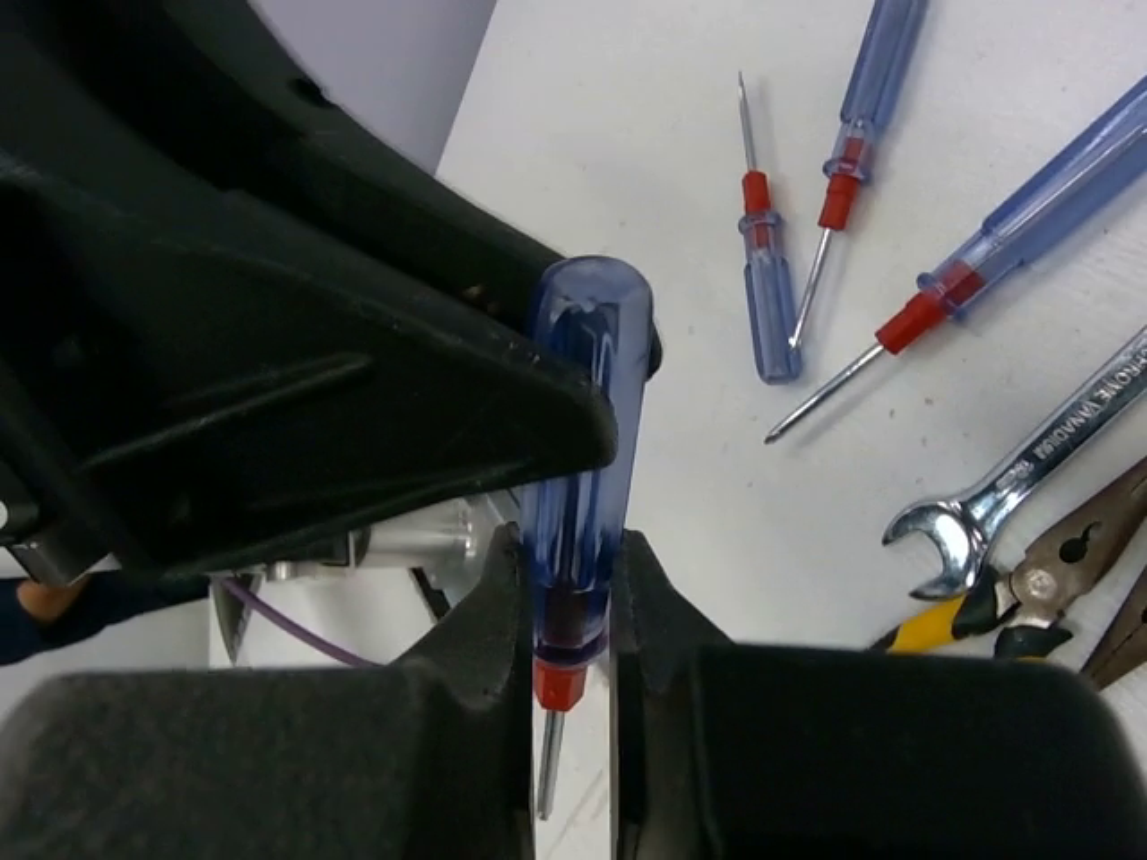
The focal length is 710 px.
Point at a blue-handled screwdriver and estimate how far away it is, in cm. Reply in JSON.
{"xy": [595, 300], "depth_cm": 10.9}
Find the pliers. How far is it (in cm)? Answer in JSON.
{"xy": [1026, 601], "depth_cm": 23.8}
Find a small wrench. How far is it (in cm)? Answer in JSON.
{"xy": [961, 524], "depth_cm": 26.2}
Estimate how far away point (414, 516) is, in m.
0.498
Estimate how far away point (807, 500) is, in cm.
31.6
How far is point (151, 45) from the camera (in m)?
0.122
